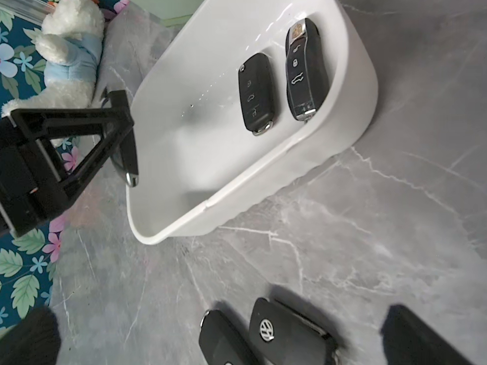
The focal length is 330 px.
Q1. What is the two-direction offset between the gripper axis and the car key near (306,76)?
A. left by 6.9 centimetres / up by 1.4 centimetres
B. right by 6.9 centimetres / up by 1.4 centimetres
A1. B. right by 6.9 centimetres / up by 1.4 centimetres

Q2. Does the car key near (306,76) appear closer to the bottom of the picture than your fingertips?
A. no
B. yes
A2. A. no

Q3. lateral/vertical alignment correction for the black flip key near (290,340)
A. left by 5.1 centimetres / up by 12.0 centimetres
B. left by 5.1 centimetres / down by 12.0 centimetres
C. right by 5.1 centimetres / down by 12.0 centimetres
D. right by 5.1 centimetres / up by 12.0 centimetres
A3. C. right by 5.1 centimetres / down by 12.0 centimetres

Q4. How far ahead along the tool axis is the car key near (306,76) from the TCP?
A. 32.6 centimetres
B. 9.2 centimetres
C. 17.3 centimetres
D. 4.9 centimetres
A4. C. 17.3 centimetres

